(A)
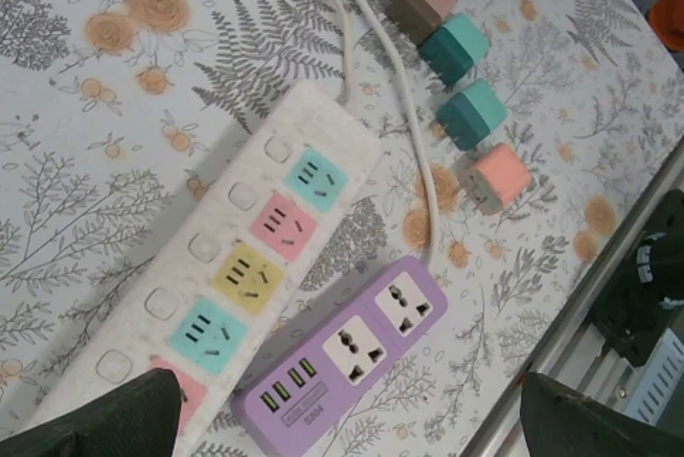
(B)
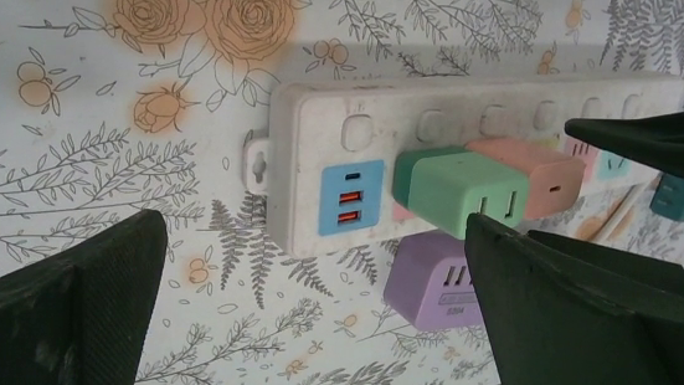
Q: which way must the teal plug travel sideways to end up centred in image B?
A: left
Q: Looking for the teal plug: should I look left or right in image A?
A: right
